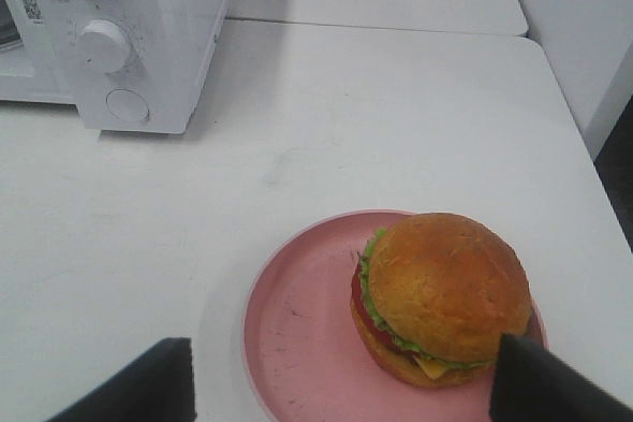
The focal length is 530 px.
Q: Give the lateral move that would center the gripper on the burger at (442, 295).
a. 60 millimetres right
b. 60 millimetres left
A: a
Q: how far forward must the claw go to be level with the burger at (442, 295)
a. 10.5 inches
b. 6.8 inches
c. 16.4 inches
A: b
